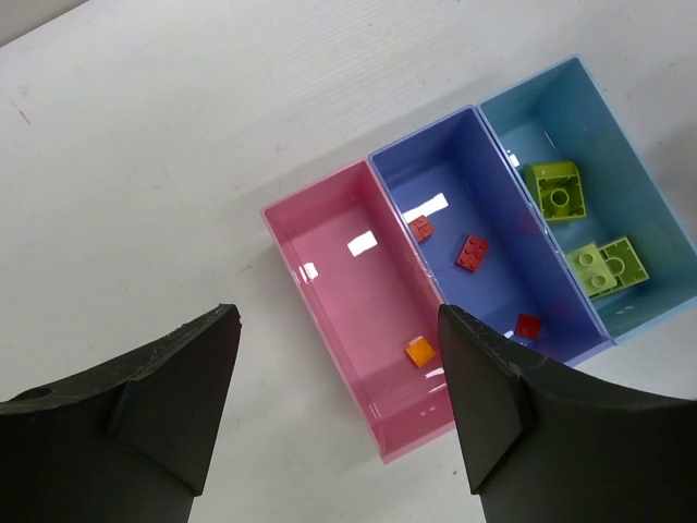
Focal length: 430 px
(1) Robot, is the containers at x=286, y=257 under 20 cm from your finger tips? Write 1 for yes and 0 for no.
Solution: 1
